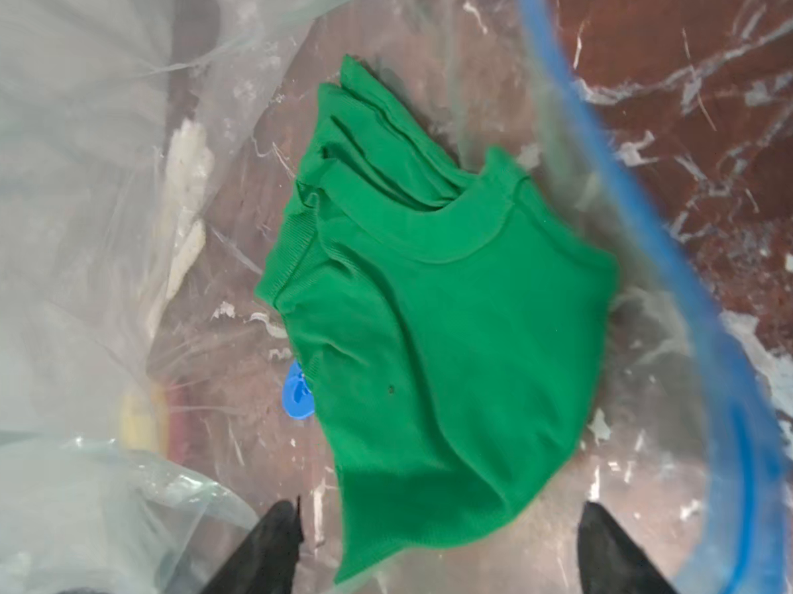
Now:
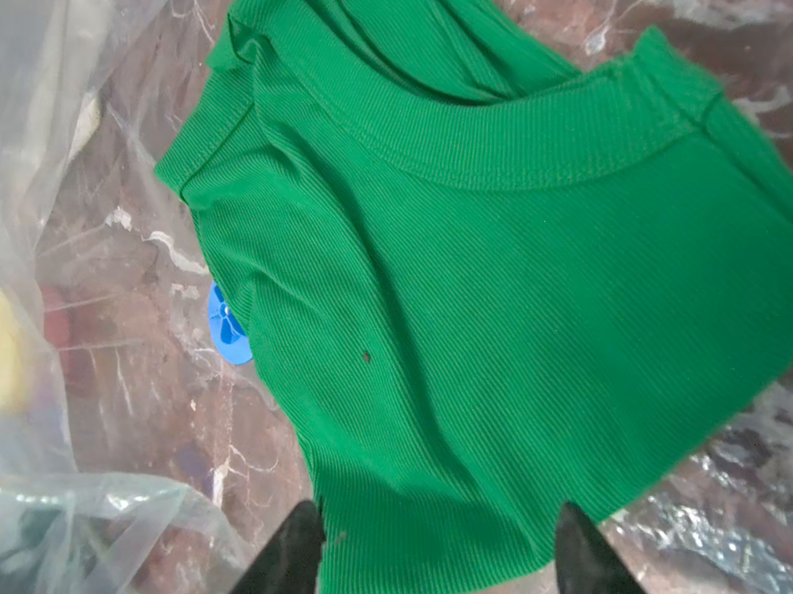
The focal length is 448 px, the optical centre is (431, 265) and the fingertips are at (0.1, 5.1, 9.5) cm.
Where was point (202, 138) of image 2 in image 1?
[284, 263]
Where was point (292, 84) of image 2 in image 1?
[341, 216]
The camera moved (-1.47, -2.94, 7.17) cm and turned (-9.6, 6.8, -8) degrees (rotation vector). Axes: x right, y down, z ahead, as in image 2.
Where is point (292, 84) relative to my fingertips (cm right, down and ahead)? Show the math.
Same point in image 1: (341, 216)
Lens distortion: small, but non-square pixels can throw off triangulation
Depth ~ 19.6 cm
Right of the camera ~ -6.1 cm
Down from the camera ~ -7.4 cm
Offset = (right, down, depth) - fingertips = (-6.1, -7.4, 19.6) - (0.1, 5.1, 9.5) = (-6.2, -12.5, 10.1) cm
Is that point where the fingertips would close? no
